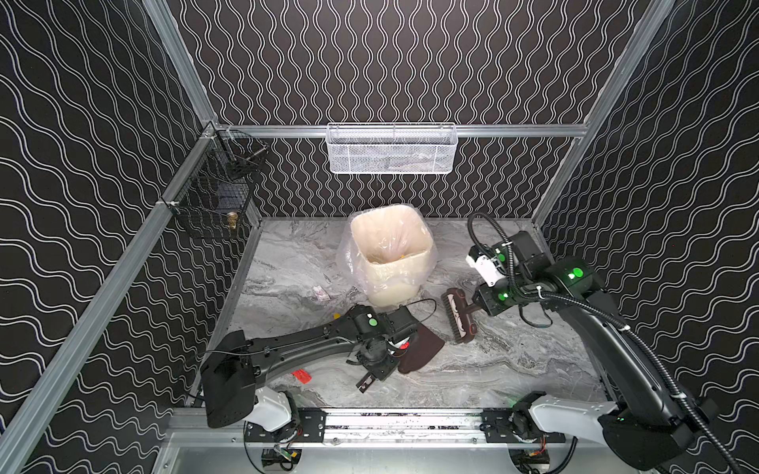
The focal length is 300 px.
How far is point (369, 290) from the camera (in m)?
0.815
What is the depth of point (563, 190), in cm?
110.8
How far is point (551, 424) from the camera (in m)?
0.605
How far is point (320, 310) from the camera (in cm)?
97.2
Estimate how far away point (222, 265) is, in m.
1.023
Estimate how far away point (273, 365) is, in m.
0.437
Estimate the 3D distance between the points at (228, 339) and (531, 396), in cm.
66.2
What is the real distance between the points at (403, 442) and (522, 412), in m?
0.300
